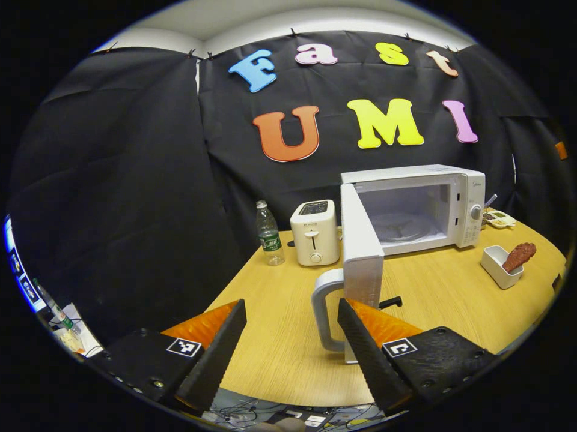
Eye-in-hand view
Work out how far the white microwave at (x=413, y=207) is from the camera's viewpoint. Roughly is fine. Answer in a sentence. The distance from the camera to the white microwave at (x=413, y=207) comes out to 57 centimetres.
How far is the white microwave at (x=413, y=207) located from pixel (x=178, y=160)? Roughly is fine. Answer in a sentence. The actual distance between the white microwave at (x=413, y=207) and pixel (x=178, y=160) is close to 96 centimetres.
From where this photo was taken, how far away is pixel (x=224, y=153)? Roughly is fine. Answer in a sentence. The depth of pixel (x=224, y=153) is 83 centimetres.
I'd like the distance from the camera to pixel (x=276, y=90). Roughly is fine. Answer in a sentence. The picture puts pixel (x=276, y=90) at a depth of 74 centimetres.
how much further back is pixel (x=290, y=73) compared to pixel (x=157, y=325)
Roughly is fine. Answer in a sentence. Taking pixel (x=157, y=325) as the reference, pixel (x=290, y=73) is farther away by 14 centimetres.
So how far away from us is pixel (x=241, y=151) in this picture? Roughly is fine. Answer in a sentence. Looking through the camera, pixel (x=241, y=151) is about 83 centimetres away.
